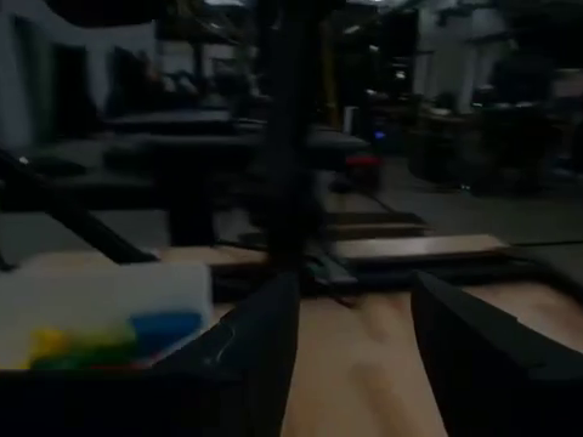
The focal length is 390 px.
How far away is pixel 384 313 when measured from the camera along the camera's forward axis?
452mm

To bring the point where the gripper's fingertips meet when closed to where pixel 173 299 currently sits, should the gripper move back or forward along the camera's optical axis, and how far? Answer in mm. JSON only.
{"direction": "forward", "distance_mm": 274}

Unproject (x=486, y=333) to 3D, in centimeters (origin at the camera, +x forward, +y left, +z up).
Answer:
(6.8, -3.5, -2.1)

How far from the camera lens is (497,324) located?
0.071 m

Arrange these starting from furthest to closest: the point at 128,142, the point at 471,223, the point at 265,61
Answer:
the point at 471,223, the point at 128,142, the point at 265,61

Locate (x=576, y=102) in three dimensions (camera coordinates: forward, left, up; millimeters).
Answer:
(4012, -3060, 1249)

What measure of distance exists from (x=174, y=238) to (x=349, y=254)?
0.403 meters

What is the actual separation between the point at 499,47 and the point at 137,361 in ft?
16.127

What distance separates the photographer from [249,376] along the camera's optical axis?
2.45 inches

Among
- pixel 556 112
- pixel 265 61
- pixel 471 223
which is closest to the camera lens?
pixel 265 61

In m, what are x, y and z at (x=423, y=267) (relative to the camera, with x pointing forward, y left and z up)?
(0.544, -0.186, -0.069)

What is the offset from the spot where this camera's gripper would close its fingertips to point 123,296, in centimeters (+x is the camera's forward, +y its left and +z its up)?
(27.4, 17.6, -5.5)

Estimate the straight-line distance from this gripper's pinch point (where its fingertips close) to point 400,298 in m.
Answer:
0.404

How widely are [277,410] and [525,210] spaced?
404.1 cm

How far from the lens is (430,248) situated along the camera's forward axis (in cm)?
61.7

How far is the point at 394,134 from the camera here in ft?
15.396

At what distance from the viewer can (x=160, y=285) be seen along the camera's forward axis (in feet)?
1.255

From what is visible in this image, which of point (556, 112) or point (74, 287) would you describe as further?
point (556, 112)

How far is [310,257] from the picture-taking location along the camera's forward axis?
1.631 ft

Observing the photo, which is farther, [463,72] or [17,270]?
[463,72]

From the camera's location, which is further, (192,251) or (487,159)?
(487,159)

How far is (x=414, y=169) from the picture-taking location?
4.685 m

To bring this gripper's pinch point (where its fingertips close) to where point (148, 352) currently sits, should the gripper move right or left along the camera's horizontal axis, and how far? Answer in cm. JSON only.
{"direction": "left", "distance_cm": 14.0}

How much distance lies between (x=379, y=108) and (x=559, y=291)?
4.466 meters

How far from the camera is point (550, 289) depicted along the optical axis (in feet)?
1.655

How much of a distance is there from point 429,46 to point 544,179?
198.5cm

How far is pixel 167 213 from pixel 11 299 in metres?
0.452
